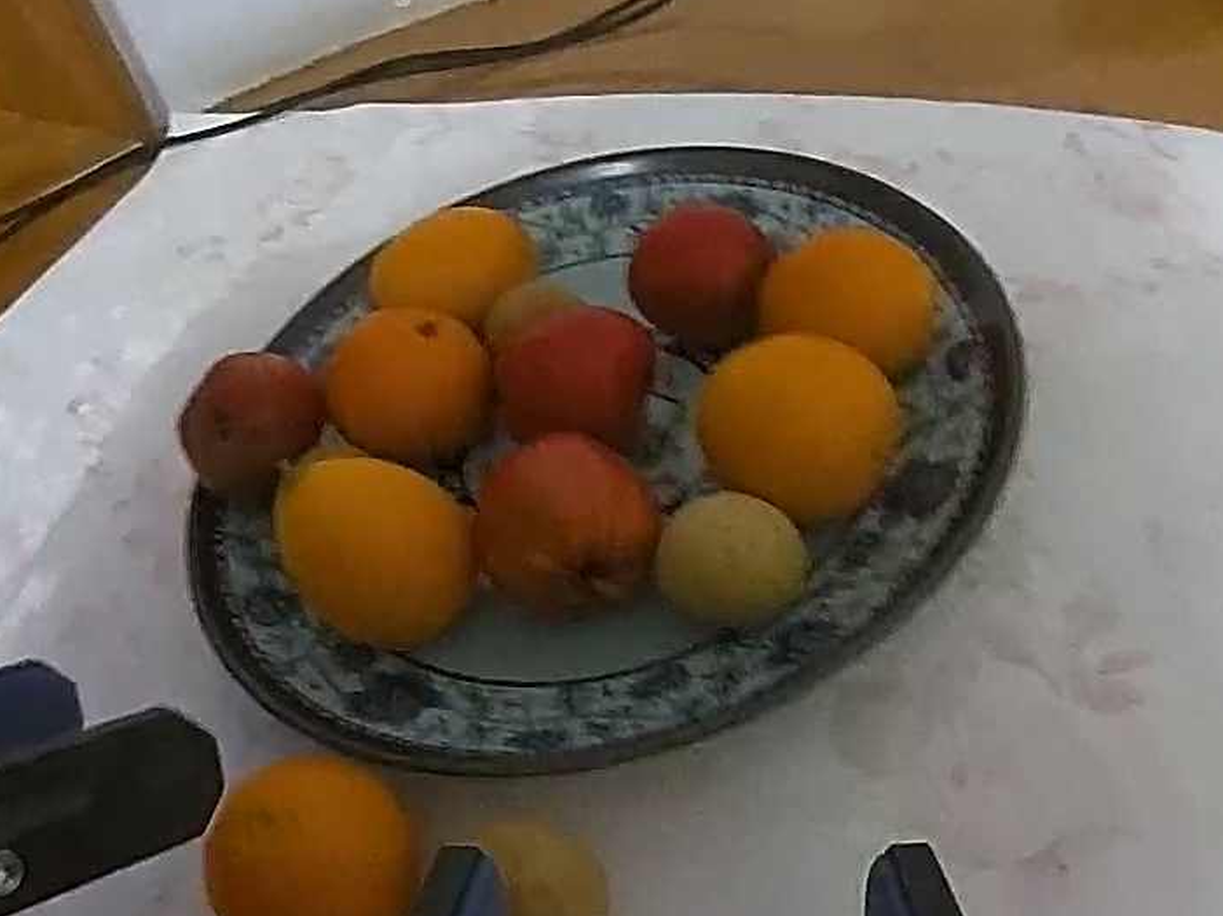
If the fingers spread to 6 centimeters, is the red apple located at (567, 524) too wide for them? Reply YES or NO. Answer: NO
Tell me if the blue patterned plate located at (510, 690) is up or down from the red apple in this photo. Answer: down
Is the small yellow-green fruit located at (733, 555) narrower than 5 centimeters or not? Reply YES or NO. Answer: YES
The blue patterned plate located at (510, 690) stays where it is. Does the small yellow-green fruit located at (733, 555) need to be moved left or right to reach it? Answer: left
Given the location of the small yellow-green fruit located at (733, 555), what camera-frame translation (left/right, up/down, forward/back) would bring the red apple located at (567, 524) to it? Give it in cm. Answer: 2.7 to the right, 0.5 down, 0.3 back
